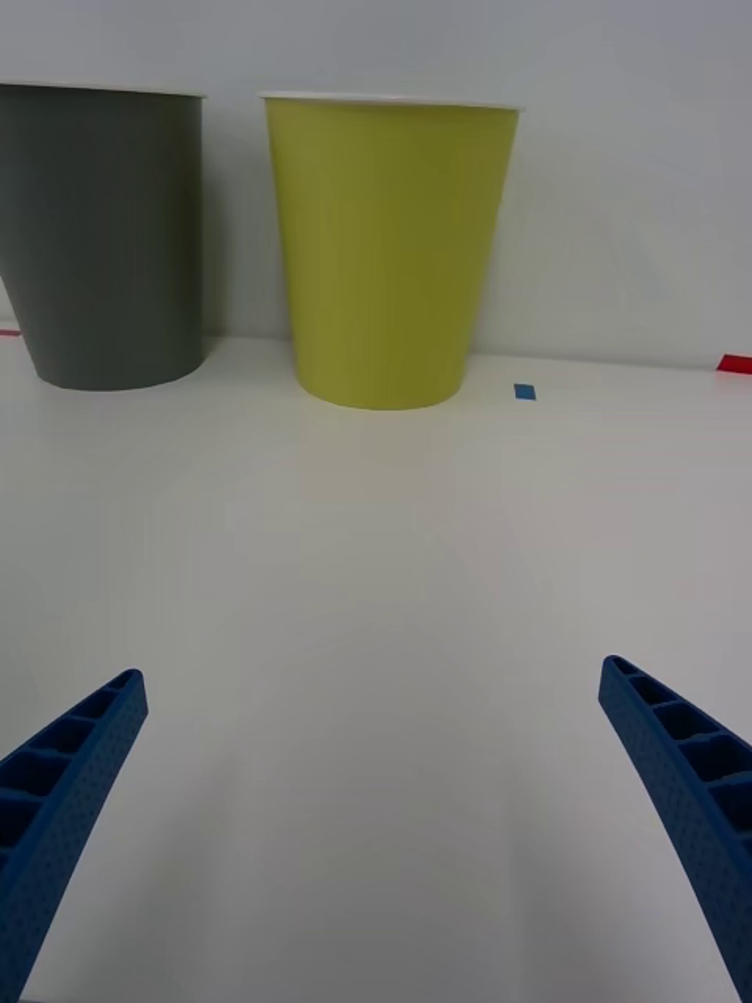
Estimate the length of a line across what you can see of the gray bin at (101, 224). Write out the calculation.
True size ≈ 23.1 cm
Edge pixels: (101, 90), (101, 389)
Apparent size = 389 − 90 = 299 px
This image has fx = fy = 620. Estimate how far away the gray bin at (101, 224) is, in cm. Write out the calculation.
Depth = focal length × true size ÷ apparent size = 620 × 23.1 ÷ 299 = 47.9 cm
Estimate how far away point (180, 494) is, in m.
0.410
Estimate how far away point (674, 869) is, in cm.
21.5
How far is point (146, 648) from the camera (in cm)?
29.3
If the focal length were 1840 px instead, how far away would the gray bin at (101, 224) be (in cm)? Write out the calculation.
Depth = focal length × true size ÷ apparent size = 1840 × 23.1 ÷ 299 = 142.2 cm
